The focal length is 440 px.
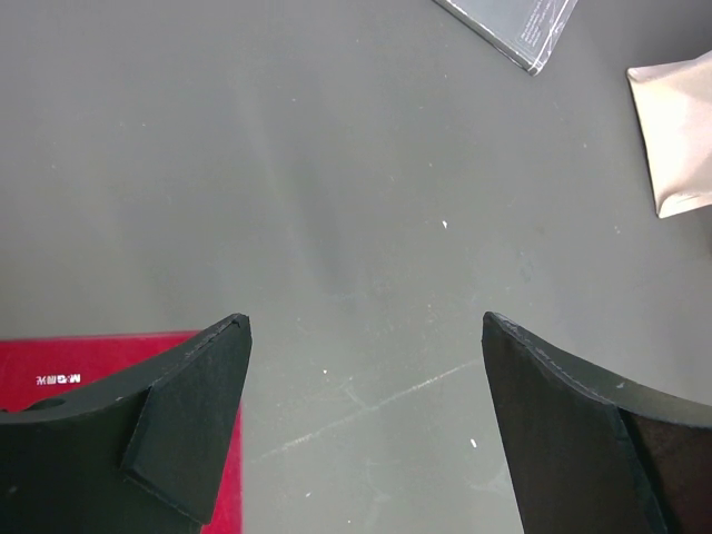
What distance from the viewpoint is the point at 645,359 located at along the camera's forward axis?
418mm

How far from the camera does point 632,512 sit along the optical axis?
67 mm

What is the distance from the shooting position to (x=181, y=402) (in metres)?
0.096

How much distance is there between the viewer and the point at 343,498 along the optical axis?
13.17 inches

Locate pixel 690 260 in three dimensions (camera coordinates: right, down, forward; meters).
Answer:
(0.336, -0.007, 0.439)

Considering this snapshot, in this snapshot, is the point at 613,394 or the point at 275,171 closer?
the point at 613,394

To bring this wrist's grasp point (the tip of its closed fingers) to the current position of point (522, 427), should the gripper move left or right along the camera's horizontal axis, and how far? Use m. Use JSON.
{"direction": "right", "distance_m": 0.040}

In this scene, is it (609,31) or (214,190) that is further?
(609,31)

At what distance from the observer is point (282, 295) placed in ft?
1.081

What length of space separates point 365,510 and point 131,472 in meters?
0.307

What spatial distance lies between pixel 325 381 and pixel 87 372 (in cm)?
16.4

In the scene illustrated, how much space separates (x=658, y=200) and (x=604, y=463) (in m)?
0.448

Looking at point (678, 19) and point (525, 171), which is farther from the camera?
point (678, 19)

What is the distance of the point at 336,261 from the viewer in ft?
1.121

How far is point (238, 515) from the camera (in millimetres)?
313

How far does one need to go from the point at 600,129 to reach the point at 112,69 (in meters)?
0.422

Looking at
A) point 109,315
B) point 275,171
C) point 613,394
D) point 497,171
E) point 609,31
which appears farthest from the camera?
point 609,31

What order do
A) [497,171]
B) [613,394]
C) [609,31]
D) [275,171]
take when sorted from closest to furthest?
[613,394] → [275,171] → [497,171] → [609,31]

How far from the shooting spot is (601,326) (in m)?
0.406

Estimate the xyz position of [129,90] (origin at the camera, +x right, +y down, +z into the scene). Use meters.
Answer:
(-0.166, -0.126, 0.307)

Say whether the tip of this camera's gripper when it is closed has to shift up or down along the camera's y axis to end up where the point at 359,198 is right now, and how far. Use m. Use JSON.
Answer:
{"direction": "up", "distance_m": 0.075}

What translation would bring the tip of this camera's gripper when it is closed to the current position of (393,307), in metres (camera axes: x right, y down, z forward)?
(0.025, 0.013, 0.203)

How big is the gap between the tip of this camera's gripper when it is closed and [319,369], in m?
0.197

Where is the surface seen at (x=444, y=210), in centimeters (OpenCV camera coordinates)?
(7.0, -4.8, 36.8)

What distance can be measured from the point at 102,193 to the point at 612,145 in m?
0.446

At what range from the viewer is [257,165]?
0.329 meters

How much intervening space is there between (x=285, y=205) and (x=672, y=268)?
387mm
